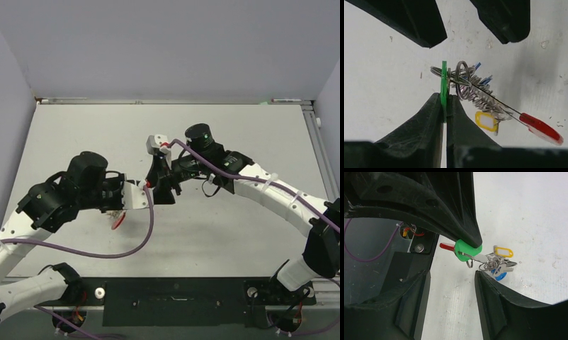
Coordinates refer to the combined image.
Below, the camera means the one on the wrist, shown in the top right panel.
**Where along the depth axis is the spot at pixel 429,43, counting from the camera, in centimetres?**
13.3 centimetres, roughly.

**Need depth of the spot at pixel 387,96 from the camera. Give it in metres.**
It's 0.498 metres away.

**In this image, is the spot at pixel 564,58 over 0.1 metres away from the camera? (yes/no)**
Yes

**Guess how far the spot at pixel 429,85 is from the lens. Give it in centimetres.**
Roughly 44.7 centimetres.

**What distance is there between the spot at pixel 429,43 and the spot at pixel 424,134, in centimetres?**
roughly 6.0 centimetres

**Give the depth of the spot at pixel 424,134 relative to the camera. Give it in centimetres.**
It's about 8.7 centimetres away.

